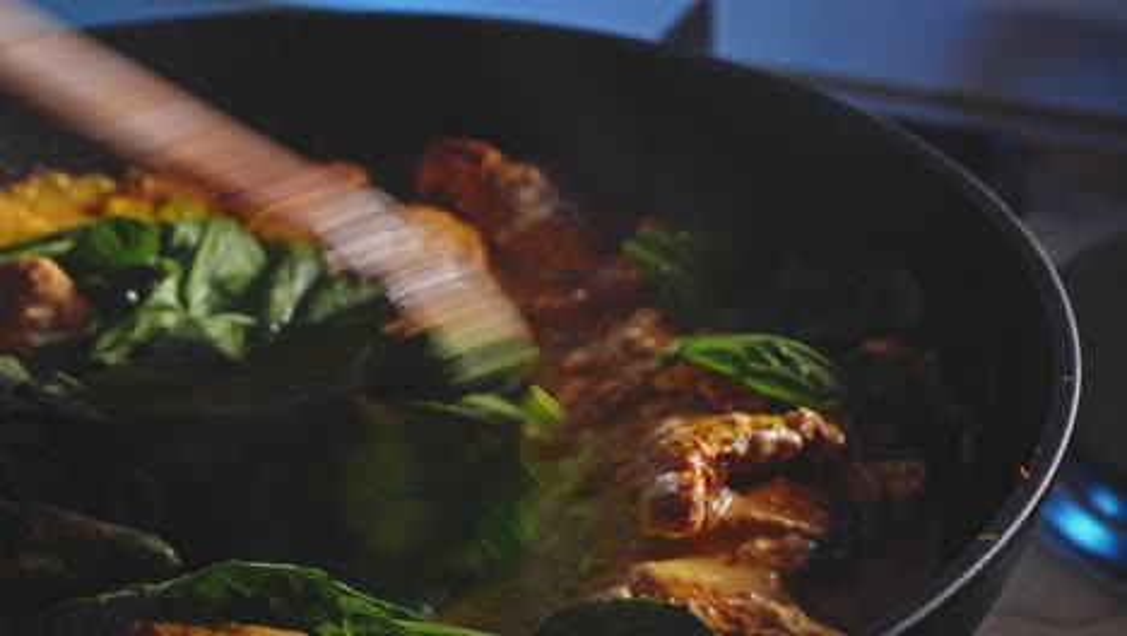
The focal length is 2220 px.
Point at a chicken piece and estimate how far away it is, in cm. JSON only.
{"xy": [709, 463], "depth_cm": 51.4}
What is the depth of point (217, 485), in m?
0.505
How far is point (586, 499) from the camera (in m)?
0.528
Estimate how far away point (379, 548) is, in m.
0.490
